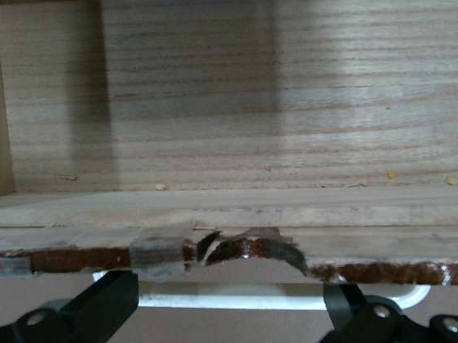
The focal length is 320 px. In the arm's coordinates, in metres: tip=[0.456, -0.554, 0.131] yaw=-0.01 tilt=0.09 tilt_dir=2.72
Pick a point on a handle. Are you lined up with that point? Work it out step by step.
Handle: at (231, 295)
Spot straight below the gripper: (233, 262)
Error right in the image ≈ -0.003 m
Error up in the image ≈ -0.023 m
Image right, in the arm's axes = (cos(yaw), sin(yaw)) = (cos(-0.01), sin(-0.01)) = (1.000, -0.010)
Image up, in the arm's axes = (-sin(yaw), cos(yaw)) = (0.010, 1.000)
Move = error right × image right + error up × image up = -0.003 × (1.000, -0.010) + (-0.023) × (0.010, 1.000) = (-0.003, -0.023) m
Goal = tip + move = (0.456, -0.554) + (-0.003, -0.023) = (0.453, -0.577) m
Length of the move = √((-0.003)² + (-0.023)²) = 0.023 m
Lined up (within 0.02 m)? 0.023 ≥ 0.02, so no
